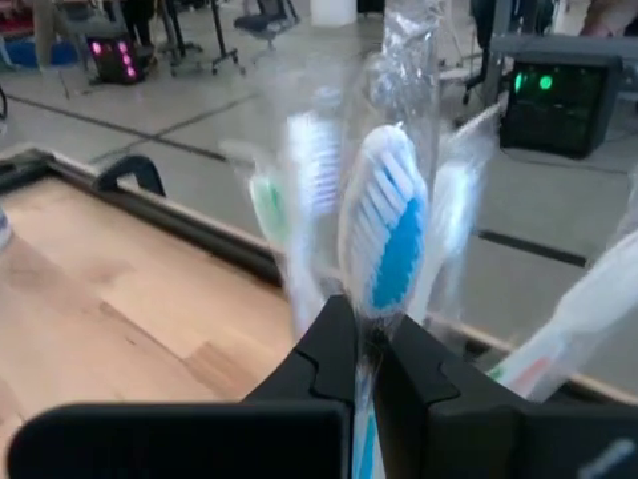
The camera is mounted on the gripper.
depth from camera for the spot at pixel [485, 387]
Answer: It's roughly 6.3 centimetres from the lens.
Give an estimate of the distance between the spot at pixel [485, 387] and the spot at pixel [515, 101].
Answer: approx 274.5 centimetres
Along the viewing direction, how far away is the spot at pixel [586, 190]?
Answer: Estimated at 207.9 centimetres.
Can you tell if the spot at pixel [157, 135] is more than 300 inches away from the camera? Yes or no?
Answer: no
